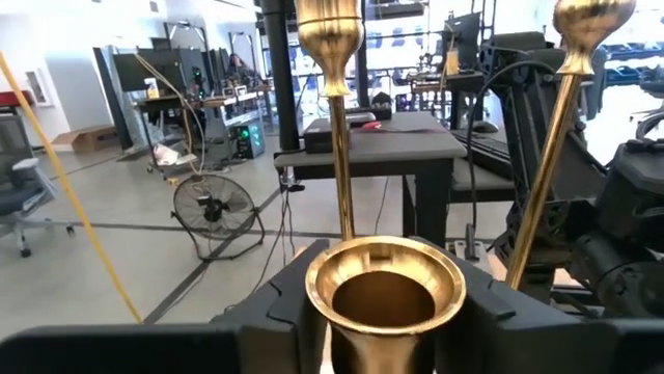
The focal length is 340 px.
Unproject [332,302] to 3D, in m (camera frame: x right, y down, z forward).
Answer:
(-0.001, 0.028, 0.082)

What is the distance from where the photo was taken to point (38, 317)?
1.831 meters

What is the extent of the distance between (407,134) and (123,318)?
69.84 inches

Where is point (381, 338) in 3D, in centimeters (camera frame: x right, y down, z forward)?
(0.9, 2.8, 6.4)

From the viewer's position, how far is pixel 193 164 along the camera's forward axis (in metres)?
4.131

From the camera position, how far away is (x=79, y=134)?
502.1 centimetres

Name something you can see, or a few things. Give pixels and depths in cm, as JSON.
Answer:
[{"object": "short gold holder", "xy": [384, 296], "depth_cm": 9.0}]

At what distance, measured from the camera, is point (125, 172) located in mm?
4416

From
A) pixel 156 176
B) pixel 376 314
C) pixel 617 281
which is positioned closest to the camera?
pixel 376 314

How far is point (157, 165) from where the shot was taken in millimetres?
4161

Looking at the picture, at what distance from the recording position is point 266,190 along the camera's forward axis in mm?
3376

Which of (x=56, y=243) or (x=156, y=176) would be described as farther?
(x=156, y=176)

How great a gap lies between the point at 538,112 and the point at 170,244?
2.622 meters

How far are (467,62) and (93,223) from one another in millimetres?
3656

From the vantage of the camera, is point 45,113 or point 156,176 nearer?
point 156,176

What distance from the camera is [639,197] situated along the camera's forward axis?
0.251 meters

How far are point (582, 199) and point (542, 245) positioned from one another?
0.309ft

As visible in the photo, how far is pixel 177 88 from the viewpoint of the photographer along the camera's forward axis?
3.889m
